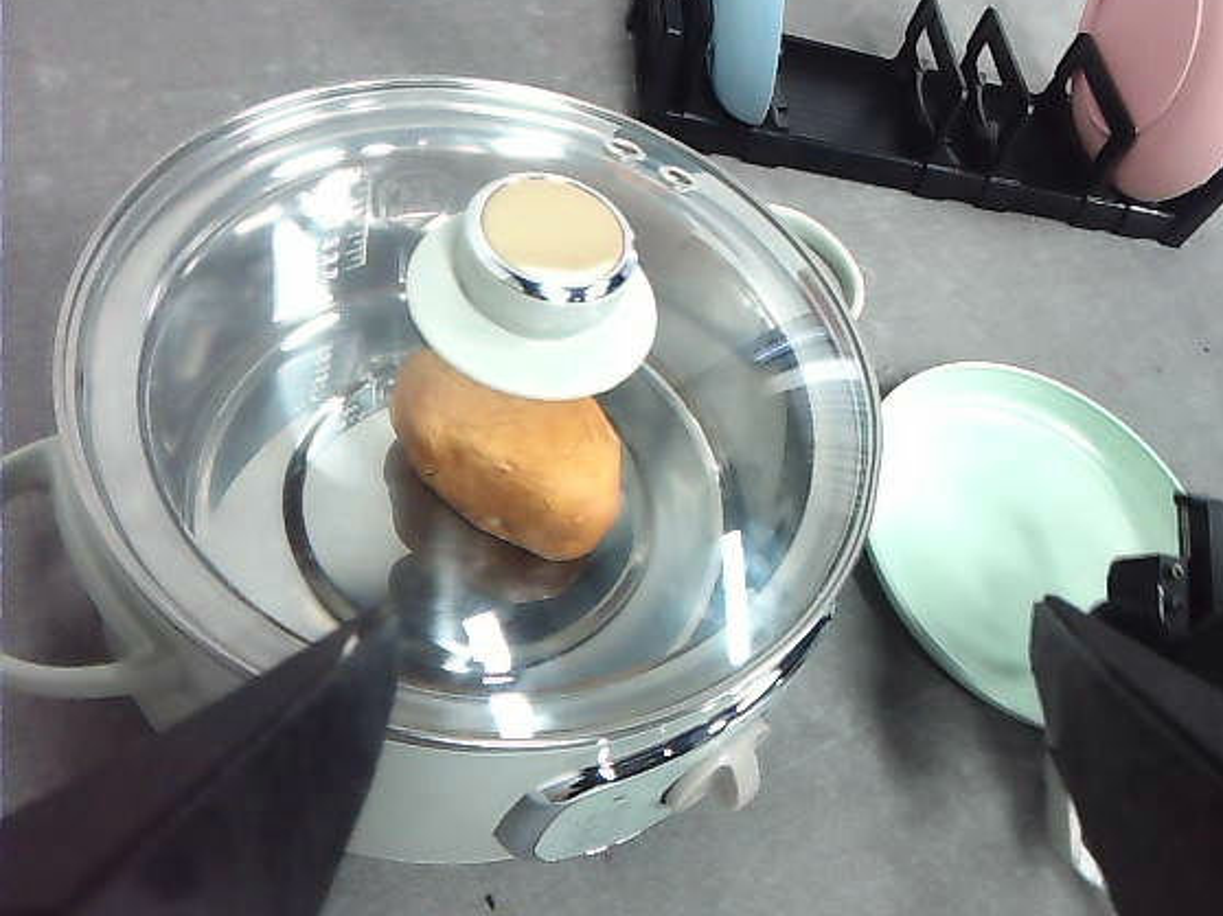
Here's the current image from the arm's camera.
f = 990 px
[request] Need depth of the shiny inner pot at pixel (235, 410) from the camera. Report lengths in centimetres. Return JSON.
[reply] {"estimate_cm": 35.3}
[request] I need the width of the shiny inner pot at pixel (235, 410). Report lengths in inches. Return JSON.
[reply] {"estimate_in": 9.3}
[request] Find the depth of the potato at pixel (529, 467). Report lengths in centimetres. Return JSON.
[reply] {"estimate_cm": 33.7}
